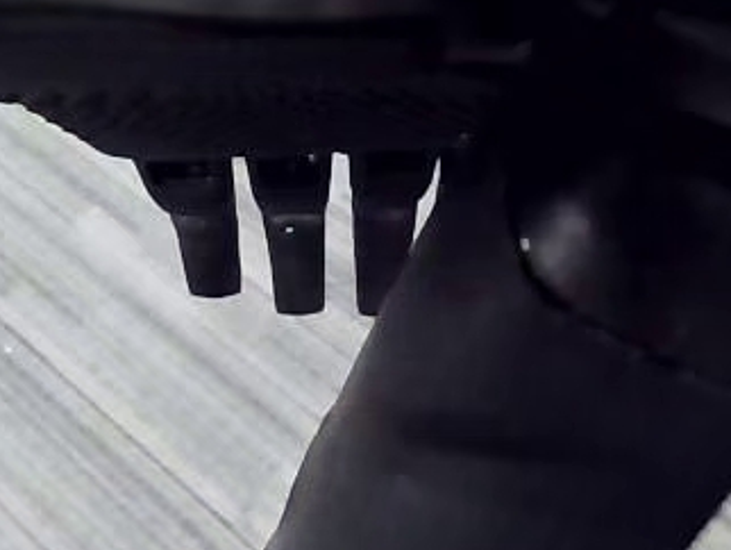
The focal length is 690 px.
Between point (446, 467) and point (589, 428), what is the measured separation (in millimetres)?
17

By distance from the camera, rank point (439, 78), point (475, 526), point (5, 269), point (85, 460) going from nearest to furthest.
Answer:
point (439, 78) → point (475, 526) → point (85, 460) → point (5, 269)

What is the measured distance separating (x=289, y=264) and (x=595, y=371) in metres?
0.098

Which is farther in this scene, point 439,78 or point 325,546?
point 325,546

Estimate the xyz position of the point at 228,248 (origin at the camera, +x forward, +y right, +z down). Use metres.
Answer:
(0.164, -0.033, -0.006)

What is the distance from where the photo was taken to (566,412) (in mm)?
68

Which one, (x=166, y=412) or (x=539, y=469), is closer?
(x=539, y=469)

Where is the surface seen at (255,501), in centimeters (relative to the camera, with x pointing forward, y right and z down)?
(61.9, -10.2, 20.8)

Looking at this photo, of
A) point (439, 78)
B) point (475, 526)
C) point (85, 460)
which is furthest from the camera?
point (85, 460)

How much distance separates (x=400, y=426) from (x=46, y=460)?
677mm

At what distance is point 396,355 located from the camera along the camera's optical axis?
0.080m

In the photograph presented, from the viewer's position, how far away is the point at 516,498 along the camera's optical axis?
0.244ft

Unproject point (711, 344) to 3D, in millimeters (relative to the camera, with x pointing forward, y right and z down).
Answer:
(60, 30, 6)

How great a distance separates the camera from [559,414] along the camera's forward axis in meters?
0.068

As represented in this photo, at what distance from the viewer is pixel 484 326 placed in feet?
0.228

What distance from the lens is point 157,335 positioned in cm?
69.6

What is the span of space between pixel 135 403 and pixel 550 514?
653 mm

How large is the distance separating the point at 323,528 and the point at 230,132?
0.182 ft

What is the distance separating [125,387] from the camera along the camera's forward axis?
678 millimetres

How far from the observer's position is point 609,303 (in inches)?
2.42

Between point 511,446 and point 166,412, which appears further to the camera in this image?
point 166,412

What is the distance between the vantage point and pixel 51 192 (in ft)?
2.573

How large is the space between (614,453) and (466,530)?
21mm
